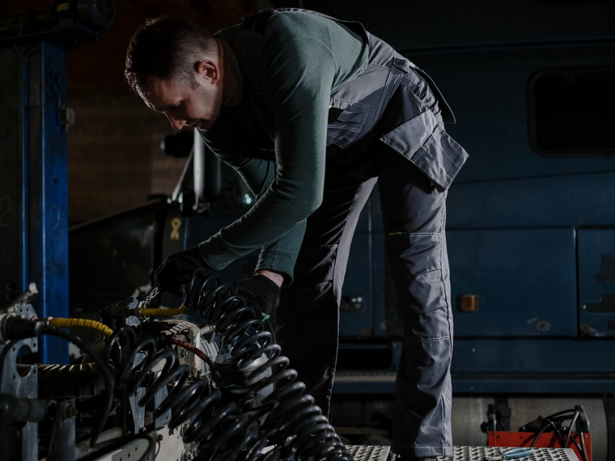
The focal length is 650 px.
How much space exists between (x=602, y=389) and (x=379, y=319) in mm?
1237

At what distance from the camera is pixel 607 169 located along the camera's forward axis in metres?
3.59

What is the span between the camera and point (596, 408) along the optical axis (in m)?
3.53

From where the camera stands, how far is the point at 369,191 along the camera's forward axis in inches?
104

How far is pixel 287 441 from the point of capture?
5.69ft

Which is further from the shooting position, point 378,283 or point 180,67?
point 378,283

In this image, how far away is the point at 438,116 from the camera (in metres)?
2.41

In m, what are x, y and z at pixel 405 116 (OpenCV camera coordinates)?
(0.34, -0.39, 2.23)

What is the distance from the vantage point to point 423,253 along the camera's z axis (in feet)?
7.35

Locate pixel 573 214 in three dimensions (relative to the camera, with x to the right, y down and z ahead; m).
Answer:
(1.45, -0.09, 3.58)

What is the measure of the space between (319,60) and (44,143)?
7.98 ft

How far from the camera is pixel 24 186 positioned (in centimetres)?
380

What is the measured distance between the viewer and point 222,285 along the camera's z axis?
1902 mm

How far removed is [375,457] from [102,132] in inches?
354

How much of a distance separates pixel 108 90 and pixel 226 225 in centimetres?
739

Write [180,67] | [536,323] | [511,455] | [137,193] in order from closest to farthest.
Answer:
1. [180,67]
2. [511,455]
3. [536,323]
4. [137,193]

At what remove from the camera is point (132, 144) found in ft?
33.8

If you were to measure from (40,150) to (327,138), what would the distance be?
2.24 metres

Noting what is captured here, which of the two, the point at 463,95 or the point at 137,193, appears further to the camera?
the point at 137,193

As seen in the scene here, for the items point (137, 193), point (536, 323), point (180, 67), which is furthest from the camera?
point (137, 193)

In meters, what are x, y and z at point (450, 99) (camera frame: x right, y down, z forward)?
(0.80, -0.74, 3.68)

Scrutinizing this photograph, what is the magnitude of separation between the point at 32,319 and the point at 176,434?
63 cm

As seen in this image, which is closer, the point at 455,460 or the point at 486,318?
the point at 455,460
